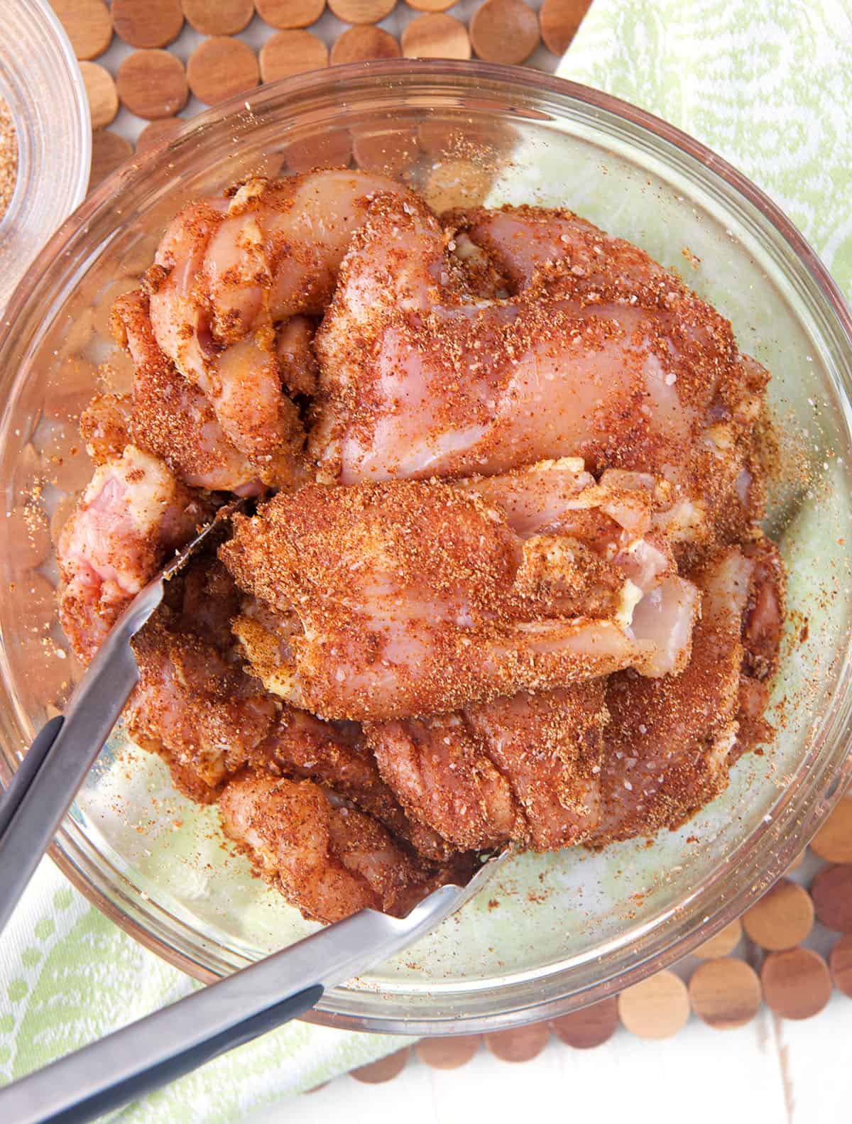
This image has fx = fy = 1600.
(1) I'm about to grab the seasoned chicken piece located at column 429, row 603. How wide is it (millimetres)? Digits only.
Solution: 59
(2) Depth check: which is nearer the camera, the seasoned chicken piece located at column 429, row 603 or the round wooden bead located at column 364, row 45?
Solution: seasoned chicken piece
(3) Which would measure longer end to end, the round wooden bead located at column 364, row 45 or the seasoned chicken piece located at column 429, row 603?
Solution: seasoned chicken piece
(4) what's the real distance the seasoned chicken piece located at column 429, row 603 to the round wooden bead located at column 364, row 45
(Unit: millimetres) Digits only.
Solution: 222
